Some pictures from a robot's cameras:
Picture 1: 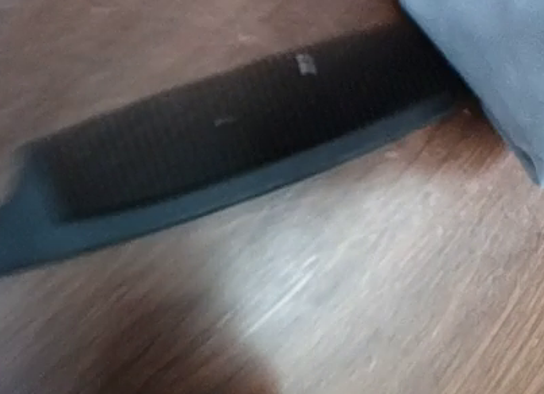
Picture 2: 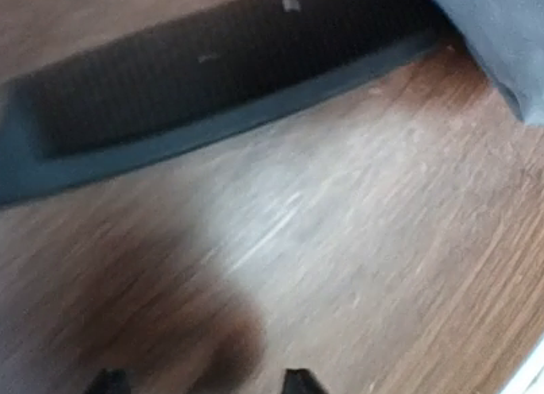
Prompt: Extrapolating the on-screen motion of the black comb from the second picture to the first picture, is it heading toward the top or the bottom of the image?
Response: the bottom

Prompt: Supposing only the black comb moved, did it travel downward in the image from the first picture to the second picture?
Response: no

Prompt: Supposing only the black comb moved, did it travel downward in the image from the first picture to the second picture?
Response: no

